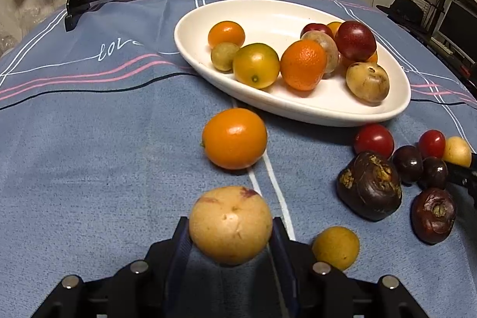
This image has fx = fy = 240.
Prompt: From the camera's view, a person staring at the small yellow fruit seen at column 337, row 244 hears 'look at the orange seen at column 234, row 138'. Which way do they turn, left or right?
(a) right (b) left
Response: (b) left

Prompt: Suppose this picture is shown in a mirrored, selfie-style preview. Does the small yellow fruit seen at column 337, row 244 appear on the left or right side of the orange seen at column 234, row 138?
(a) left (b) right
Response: (a) left

